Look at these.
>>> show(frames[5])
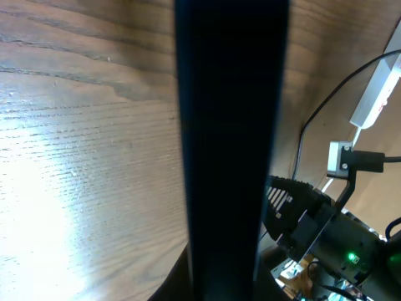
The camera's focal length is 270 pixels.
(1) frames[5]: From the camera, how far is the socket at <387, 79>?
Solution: It's about 396 mm away.
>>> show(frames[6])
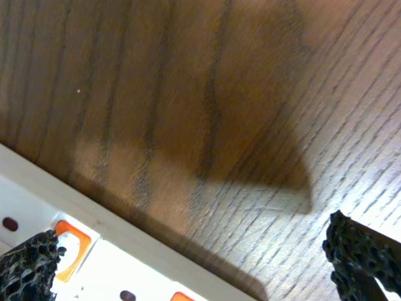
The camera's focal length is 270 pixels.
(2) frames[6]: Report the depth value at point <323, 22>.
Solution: Roughly 92 mm.
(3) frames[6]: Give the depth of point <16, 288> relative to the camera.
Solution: Its depth is about 72 mm.
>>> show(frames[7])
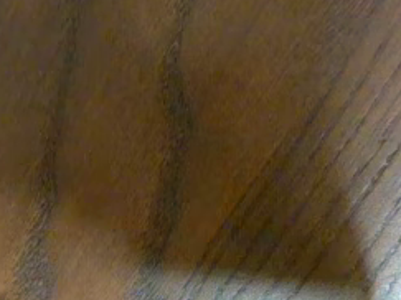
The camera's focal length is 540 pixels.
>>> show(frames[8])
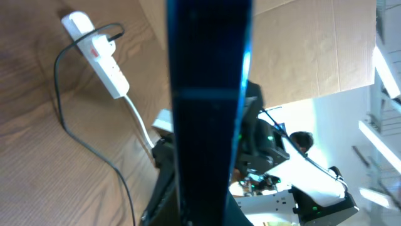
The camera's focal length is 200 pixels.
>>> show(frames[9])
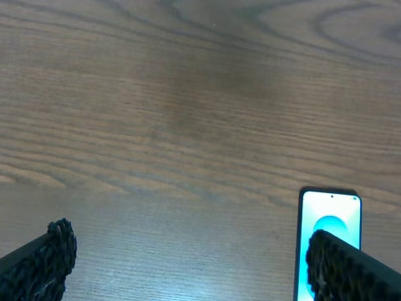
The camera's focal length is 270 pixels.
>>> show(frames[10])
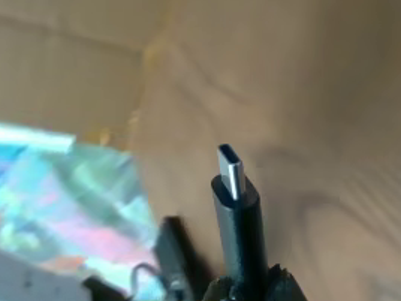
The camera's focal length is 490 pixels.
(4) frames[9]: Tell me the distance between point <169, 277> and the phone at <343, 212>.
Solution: Around 221 mm.
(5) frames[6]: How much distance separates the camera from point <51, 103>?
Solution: Maybe 110 mm.
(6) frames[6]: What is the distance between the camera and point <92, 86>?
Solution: Estimated at 106 mm.
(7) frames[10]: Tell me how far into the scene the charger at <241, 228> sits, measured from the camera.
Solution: Looks like 83 mm.
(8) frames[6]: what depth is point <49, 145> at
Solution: 116 mm.
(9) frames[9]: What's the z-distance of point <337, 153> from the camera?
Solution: About 350 mm from the camera.
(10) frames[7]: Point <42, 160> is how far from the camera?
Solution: Around 105 mm.
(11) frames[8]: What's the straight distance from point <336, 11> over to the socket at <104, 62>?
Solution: Roughly 744 mm.
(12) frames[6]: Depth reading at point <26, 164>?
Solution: The depth is 115 mm.
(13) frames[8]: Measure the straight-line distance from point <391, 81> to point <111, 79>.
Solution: Straight line: 3774 mm.
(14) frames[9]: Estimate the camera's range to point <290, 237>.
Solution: The camera is 330 mm from point <290, 237>.
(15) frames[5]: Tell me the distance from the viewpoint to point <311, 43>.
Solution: It's roughly 279 mm from the lens.
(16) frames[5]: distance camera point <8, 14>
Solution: Around 132 mm.
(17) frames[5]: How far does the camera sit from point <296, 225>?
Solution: It's 267 mm away.
